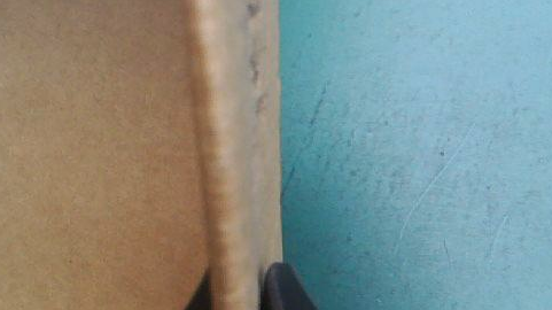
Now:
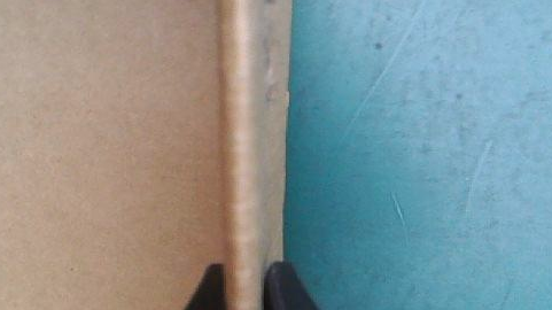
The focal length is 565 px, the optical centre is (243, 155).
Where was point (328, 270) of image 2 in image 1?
[399, 285]
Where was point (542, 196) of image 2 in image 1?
[538, 254]
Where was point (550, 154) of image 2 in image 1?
[543, 228]
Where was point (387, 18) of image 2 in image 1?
[447, 139]
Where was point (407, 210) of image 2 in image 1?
[453, 252]
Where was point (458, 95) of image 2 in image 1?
[487, 186]
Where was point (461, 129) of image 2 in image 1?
[489, 206]
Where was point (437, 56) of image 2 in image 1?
[476, 163]
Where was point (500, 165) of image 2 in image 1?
[512, 231]
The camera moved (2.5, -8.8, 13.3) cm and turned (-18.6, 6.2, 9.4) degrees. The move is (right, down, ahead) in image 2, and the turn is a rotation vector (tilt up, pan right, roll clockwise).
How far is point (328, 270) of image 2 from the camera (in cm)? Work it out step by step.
Match in image 1: (399, 285)
Lens distortion: small
Without the rotation = (399, 285) rotated by (18.6, -6.2, -9.4) degrees = (336, 78)
Disparity in y = 78 - 270 = -192 px
Pixels from centre = 78 - 155 = -77 px
Depth = (focal length × move down - pixels from centre × move ahead) / disparity = (565 × (-8.8) - (-77) × 13.3) / (-192) = (-4972 - (-1024.1)) / (-192) = -3947.9 / (-192) = 20.6 cm
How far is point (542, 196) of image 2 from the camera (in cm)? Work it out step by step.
Match in image 1: (538, 254)
Lens distortion: small
Without the rotation = (538, 254) rotated by (18.6, -6.2, -9.4) degrees = (463, 26)
Disparity in y = 26 - 196 = -170 px
Pixels from centre = 26 - 155 = -129 px
Depth = (focal length × move down - pixels from centre × move ahead) / disparity = (565 × (-8.8) - (-129) × 13.3) / (-170) = (-4972 - (-1715.7)) / (-170) = -3256.3 / (-170) = 19.2 cm
